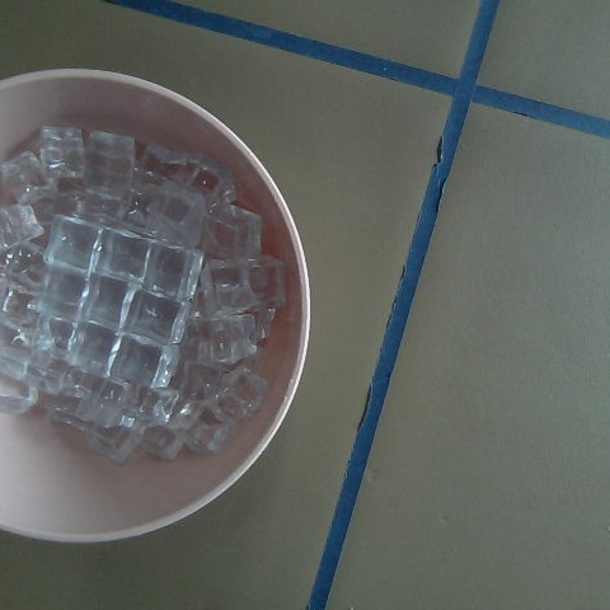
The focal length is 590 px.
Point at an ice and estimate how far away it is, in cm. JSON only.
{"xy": [60, 145], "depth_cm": 28.8}
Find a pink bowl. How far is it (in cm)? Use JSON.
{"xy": [23, 475], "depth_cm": 28.8}
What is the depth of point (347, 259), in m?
0.339
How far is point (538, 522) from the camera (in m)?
0.341
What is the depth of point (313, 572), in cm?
34.5
